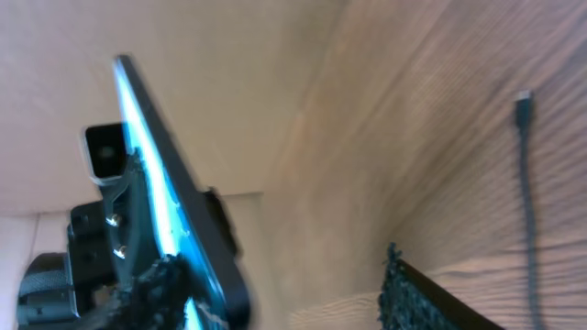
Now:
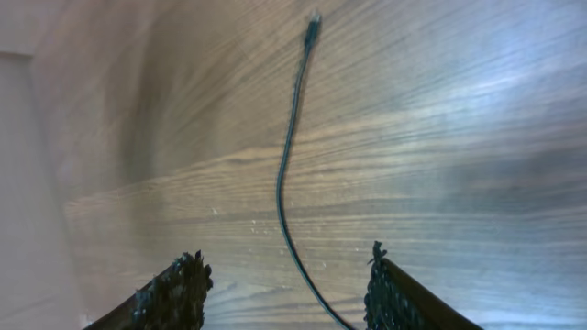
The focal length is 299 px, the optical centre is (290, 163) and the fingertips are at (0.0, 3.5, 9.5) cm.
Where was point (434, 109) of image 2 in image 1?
out of view
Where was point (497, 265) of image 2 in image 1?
out of view
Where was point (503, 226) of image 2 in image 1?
out of view
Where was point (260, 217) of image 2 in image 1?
out of view
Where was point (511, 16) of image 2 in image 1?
out of view
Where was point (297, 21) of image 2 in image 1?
[497, 105]
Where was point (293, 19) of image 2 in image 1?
[490, 104]
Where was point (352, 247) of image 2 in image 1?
out of view
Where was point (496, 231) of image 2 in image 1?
out of view
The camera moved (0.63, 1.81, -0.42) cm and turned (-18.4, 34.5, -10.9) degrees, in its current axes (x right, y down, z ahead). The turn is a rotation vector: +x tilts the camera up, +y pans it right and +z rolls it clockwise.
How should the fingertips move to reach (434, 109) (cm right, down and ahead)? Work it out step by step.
In image 1: out of view, so can't triangulate
Depth by eye ~ 22.2 cm
Right of the camera = (x - centre x) * depth / focal length = (434 - 290) * 22.2 / 299 = 10.7 cm
Down from the camera = (y - centre y) * depth / focal length = (109 - 163) * 22.2 / 299 = -4.0 cm
From the fingertips = (right, down, depth) - fingertips = (10.7, -4.0, 22.2) - (0.0, 3.5, 9.5) = (10.7, -7.5, 12.7) cm
Between the fingers? no
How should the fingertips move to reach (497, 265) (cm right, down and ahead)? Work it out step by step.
In image 1: out of view, so can't triangulate
Depth by eye ~ 21.2 cm
Right of the camera ~ 14.9 cm
Down from the camera ~ 7.3 cm
From the fingertips = (right, down, depth) - fingertips = (14.9, 7.3, 21.2) - (0.0, 3.5, 9.5) = (14.9, 3.8, 11.7) cm
Between the fingers? no
